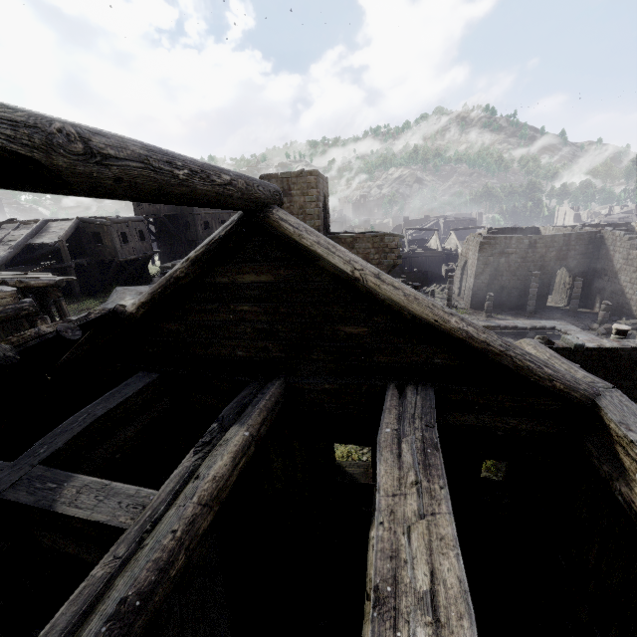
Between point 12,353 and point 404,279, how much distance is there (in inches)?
1220

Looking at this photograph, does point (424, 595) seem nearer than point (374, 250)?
Yes

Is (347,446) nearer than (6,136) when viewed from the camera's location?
No

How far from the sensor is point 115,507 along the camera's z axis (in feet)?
9.60

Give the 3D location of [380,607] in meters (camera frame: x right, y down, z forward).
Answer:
(0.40, 1.86, 2.05)

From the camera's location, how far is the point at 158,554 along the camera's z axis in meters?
2.49

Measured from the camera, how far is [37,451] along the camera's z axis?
3639mm

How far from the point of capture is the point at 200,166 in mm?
3012

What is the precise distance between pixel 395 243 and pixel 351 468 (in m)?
20.5

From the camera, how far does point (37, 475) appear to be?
3309mm

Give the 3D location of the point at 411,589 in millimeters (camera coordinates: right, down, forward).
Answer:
(620, 1808, 2123)

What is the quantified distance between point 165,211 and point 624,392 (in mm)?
36807

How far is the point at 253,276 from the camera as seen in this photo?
15.5ft

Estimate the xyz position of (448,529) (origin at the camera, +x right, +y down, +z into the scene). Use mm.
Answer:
(1003, 1625, 2459)

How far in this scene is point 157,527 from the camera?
270 cm

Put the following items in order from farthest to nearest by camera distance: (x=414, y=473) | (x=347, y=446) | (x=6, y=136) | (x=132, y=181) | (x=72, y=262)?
(x=72, y=262) → (x=347, y=446) → (x=414, y=473) → (x=132, y=181) → (x=6, y=136)

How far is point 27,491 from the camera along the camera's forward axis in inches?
123

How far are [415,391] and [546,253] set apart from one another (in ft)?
106

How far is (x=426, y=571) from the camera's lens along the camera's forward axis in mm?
2209

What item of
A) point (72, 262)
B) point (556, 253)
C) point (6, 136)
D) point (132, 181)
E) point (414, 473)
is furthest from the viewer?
point (556, 253)

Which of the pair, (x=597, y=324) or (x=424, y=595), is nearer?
(x=424, y=595)

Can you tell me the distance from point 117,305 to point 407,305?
4540mm

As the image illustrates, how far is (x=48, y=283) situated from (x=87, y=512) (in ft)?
49.1
